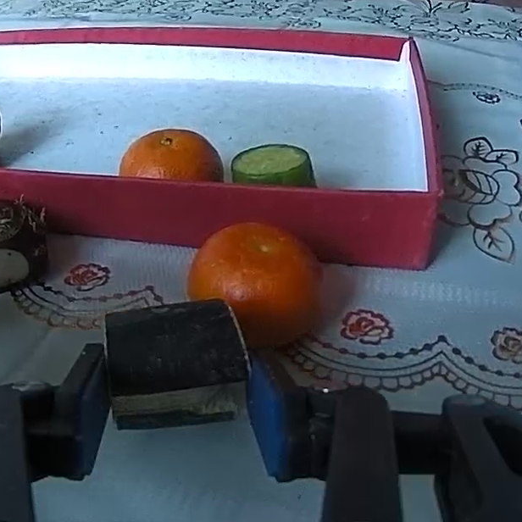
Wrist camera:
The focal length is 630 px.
In a depth map coloured red for near and blue for far, would the dark sugarcane chunk be redder than the orange near x=170, y=155? Answer: yes
If a depth map placed the dark sugarcane chunk at the distance where the orange near x=170, y=155 really is, would the mapped distance for the dark sugarcane chunk be too high or too low? Answer: too high
